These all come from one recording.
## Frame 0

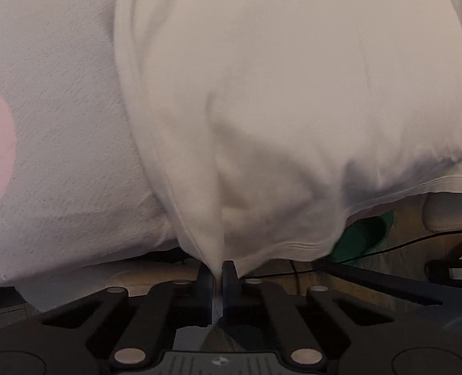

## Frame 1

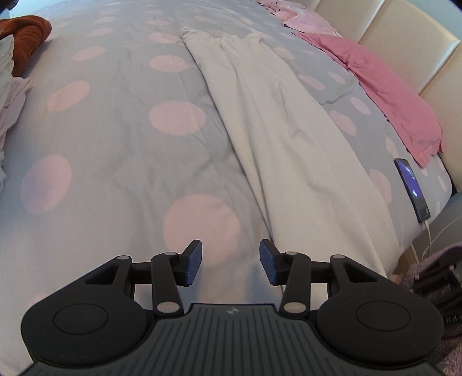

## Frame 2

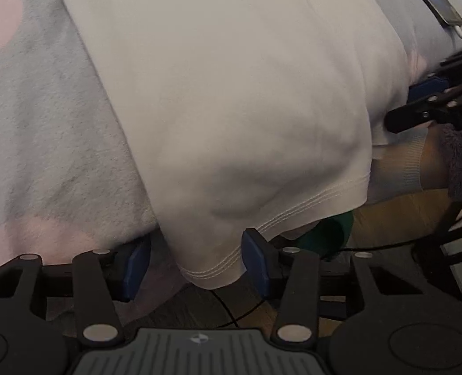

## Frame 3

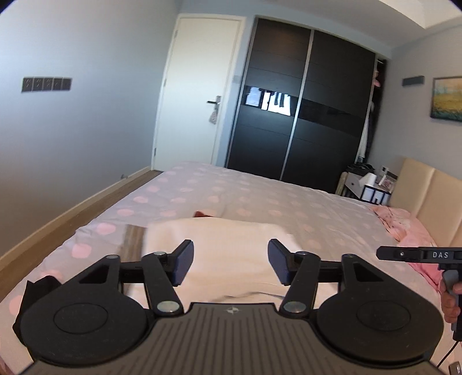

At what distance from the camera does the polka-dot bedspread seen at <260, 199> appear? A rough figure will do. 130 centimetres
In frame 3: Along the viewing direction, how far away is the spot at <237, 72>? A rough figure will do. 230 centimetres
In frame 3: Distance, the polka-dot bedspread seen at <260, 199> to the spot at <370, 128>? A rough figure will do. 214 centimetres
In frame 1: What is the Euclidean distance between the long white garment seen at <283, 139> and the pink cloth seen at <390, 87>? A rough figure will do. 63 centimetres
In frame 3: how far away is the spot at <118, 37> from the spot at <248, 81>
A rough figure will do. 157 centimetres
